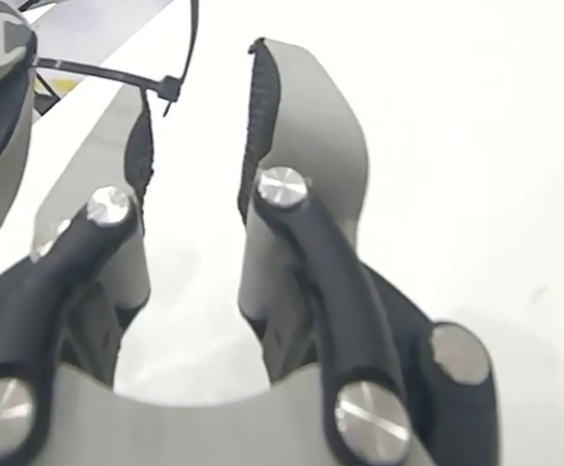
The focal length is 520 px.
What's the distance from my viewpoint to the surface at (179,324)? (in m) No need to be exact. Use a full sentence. The distance between the lens and the surface at (179,324) is 0.27 meters.
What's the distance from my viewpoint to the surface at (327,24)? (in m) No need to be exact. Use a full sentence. The distance between the lens and the surface at (327,24) is 0.40 meters.
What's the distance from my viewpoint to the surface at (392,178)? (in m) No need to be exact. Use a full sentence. The distance between the lens and the surface at (392,178) is 0.27 meters.
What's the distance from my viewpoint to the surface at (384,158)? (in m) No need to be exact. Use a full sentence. The distance between the lens and the surface at (384,158) is 0.28 meters.
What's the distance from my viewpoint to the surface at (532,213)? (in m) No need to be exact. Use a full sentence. The distance between the lens and the surface at (532,213) is 0.23 meters.
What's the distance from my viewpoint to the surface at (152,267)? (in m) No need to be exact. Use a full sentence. The distance between the lens and the surface at (152,267) is 0.30 meters.
